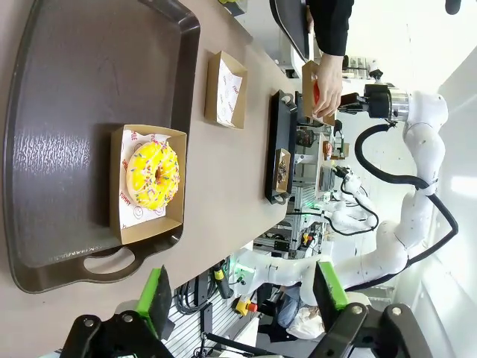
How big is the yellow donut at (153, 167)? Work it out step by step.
Physical size ≈ 9.0 cm
Edges: (152, 142), (152, 209)
Apparent size = 209 - 142 = 67 px
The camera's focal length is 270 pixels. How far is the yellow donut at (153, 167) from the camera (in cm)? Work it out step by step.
Distance = focal length · physical size / apparent size = 270 · 9.0 / 67 = 36.3 cm
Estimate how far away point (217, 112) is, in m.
0.50
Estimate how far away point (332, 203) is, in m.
2.64
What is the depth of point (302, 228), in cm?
246.8
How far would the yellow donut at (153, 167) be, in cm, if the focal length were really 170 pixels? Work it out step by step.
Distance = focal length · physical size / apparent size = 170 · 9.0 / 67 = 22.8 cm
